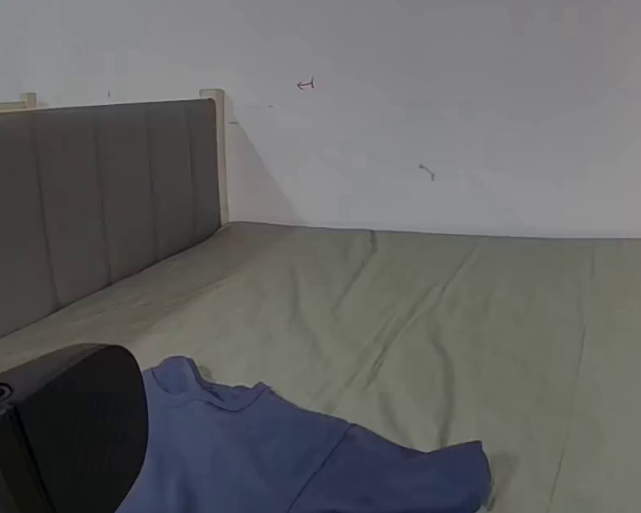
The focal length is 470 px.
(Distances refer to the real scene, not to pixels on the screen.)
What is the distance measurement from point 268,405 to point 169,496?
0.177 metres

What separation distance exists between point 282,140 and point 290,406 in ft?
2.865

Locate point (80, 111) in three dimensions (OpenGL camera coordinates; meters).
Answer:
(-0.472, 0.248, -0.814)

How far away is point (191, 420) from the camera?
1.724ft

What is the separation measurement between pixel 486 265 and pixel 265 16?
34.76 inches

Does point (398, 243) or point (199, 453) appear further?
point (398, 243)

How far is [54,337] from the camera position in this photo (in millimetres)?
718

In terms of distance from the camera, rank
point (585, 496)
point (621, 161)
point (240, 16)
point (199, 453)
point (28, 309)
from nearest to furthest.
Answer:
point (585, 496)
point (199, 453)
point (28, 309)
point (621, 161)
point (240, 16)

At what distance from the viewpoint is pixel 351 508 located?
0.406 meters

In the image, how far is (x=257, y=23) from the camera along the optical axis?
1.196 m

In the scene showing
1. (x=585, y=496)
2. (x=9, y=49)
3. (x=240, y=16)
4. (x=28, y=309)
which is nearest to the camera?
(x=585, y=496)

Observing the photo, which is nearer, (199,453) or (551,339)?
(199,453)

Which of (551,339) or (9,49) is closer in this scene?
(551,339)

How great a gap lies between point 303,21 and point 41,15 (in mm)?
1102

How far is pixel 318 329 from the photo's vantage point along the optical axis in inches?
30.20

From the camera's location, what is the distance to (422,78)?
1104 mm

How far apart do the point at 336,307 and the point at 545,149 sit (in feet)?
2.217

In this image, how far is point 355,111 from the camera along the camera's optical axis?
3.906ft

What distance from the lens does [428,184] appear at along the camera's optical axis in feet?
3.907

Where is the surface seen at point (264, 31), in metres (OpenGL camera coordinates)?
(-0.172, 0.609, -1.197)

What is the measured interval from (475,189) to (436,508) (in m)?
0.912

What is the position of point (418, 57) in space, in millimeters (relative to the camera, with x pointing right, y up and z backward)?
(242, 499, -1089)

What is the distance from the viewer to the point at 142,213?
3.331 ft
